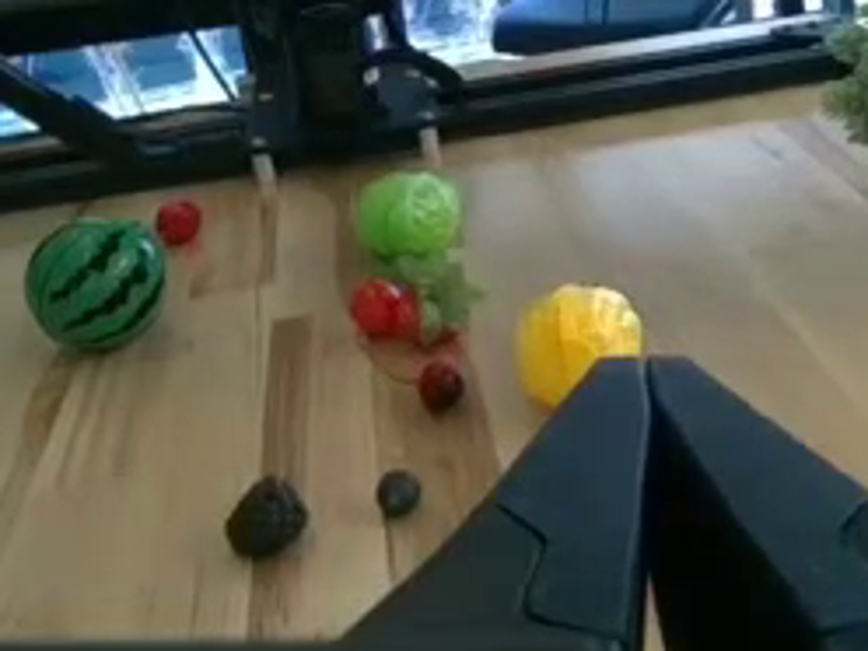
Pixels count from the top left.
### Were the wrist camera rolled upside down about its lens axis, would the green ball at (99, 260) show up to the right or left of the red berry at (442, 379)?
right

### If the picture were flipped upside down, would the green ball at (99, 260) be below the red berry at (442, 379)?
yes

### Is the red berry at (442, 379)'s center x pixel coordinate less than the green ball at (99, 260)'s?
no

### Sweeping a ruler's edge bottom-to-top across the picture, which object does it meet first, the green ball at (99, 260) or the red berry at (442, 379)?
the red berry

